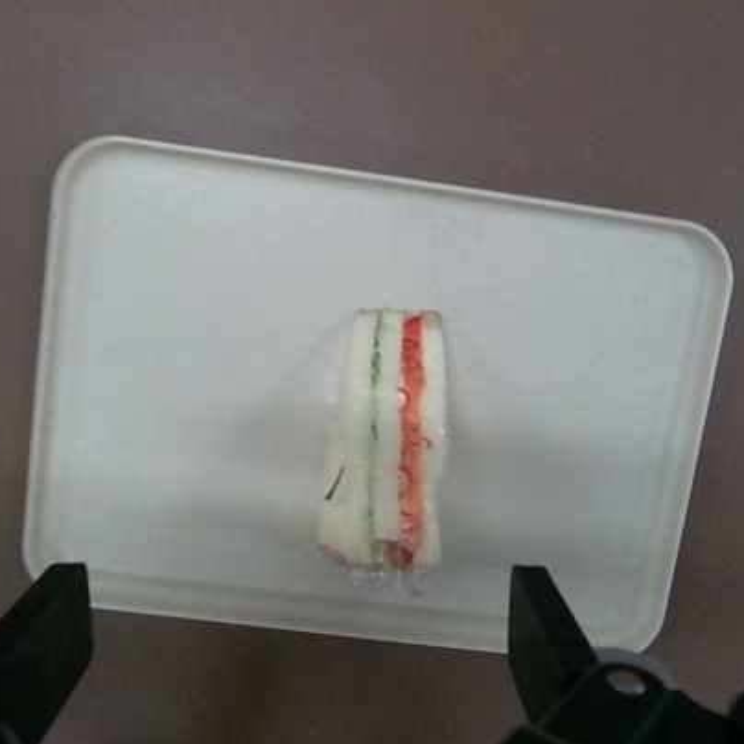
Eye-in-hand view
- Report the distance the sandwich lies ahead of the fingertips along the gripper's heading.
[A] 219 millimeters [B] 364 millimeters [C] 606 millimeters [D] 1006 millimeters
- A
- Figure out the distance from the fingertips to the tray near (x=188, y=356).
[A] 157 millimeters [B] 427 millimeters [C] 704 millimeters [D] 258 millimeters
- D
- Which way is the sandwich from the gripper, left or right?
[A] right [B] left
- A
